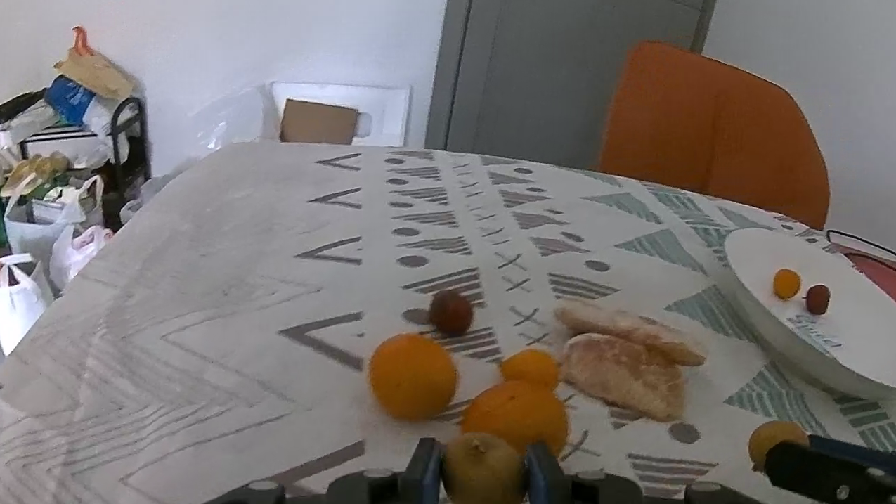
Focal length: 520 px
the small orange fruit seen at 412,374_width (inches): 1.4
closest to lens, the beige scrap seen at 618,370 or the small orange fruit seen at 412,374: small orange fruit
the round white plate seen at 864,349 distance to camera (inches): 13.8
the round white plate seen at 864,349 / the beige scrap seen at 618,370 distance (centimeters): 25.7
